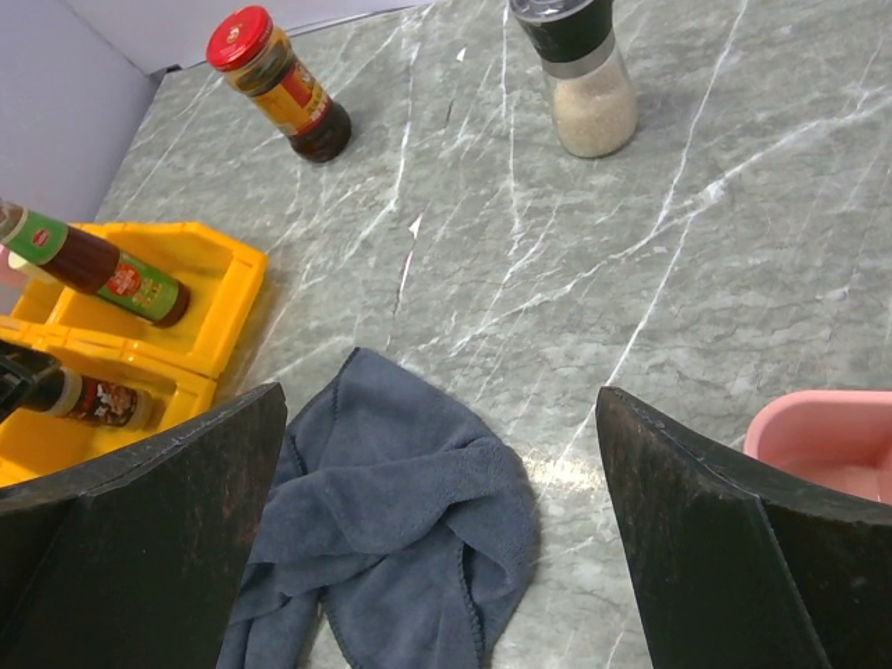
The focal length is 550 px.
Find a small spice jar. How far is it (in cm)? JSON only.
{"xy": [593, 101], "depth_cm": 38.1}
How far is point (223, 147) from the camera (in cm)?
64.7
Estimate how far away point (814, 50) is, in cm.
38.3
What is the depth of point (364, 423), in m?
0.40
